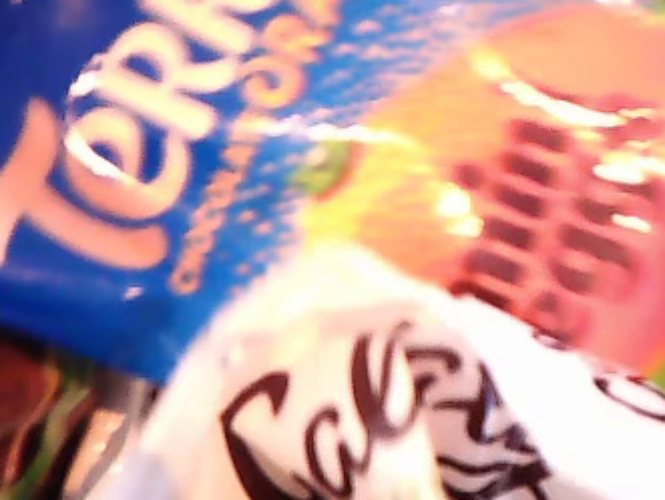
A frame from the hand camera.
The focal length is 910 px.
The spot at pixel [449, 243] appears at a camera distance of 5.5 inches.
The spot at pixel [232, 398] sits 4.5 inches from the camera.
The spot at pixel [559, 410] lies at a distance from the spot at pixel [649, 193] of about 2.0 inches.
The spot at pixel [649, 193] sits 5.7 inches from the camera.
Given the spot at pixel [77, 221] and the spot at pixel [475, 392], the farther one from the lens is the spot at pixel [77, 221].
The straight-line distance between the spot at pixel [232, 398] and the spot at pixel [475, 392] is 1.2 inches.
